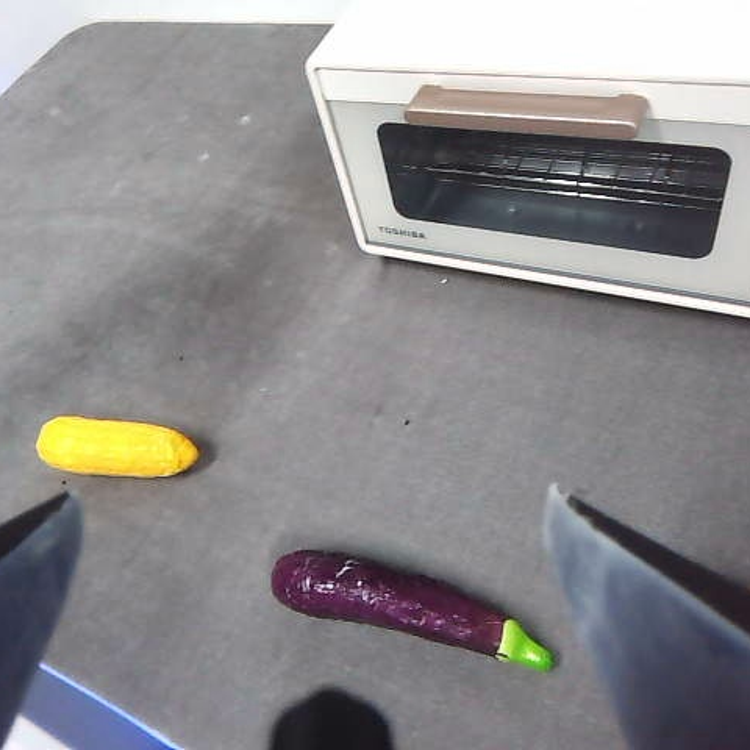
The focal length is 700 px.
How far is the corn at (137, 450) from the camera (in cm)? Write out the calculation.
Actual size ≈ 12.5 cm
Opposite edges: (38, 441), (197, 456)
Size in the image = √((197 - 38)² + (456 - 441)²) = 160 px
Depth = focal length · actual size / size in the image = 700 · 12.5 / 160 = 54.7 cm
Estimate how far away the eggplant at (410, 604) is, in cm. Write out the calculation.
Actual size ≈ 15.2 cm
Opposite edges: (272, 571), (524, 631)
Size in the image = √((524 - 272)² + (631 - 571)²) = 259 px
Depth = focal length · actual size / size in the image = 700 · 15.2 / 259 = 41.1 cm
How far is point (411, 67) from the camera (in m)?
0.434
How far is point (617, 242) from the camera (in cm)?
47.7
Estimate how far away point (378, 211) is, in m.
0.556
